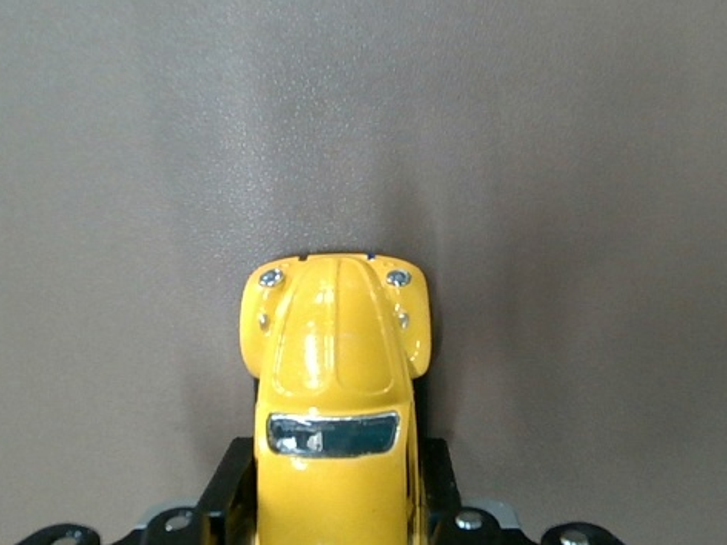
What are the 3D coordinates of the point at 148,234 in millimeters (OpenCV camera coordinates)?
(-58, -11, 161)

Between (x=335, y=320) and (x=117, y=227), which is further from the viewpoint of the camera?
(x=117, y=227)

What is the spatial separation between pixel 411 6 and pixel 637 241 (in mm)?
83

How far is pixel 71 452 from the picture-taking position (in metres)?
0.173

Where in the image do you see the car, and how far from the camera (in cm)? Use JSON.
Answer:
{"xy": [337, 363], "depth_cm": 13.7}

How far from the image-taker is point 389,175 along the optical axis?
0.504 ft

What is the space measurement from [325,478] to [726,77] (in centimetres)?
13.7

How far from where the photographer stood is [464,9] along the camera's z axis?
0.146 metres

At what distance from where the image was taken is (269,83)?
15.3cm

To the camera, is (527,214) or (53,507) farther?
(53,507)

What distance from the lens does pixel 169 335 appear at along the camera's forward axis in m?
0.165

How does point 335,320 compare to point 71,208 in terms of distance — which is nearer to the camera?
point 335,320

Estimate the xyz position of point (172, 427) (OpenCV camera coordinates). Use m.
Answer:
(-0.053, 0.043, 0.169)

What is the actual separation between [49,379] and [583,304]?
0.148 metres

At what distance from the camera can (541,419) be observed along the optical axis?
16.0 centimetres

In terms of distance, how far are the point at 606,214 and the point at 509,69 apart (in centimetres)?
4.4

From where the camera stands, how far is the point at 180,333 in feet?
0.541

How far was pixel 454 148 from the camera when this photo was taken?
15.1 cm
